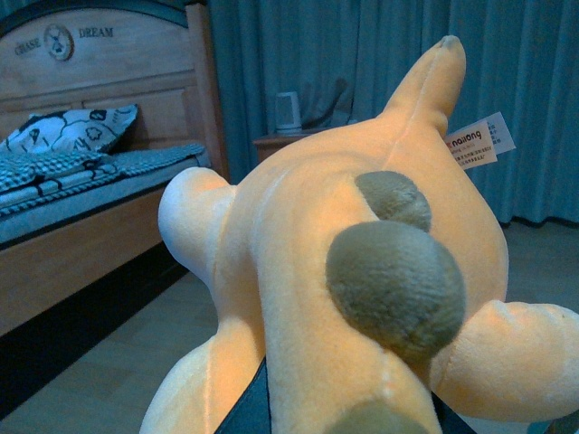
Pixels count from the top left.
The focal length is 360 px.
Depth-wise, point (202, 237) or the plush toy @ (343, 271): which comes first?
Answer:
the plush toy @ (343, 271)
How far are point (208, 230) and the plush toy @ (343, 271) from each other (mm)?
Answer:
87 mm
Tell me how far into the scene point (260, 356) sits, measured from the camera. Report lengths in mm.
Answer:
114 mm
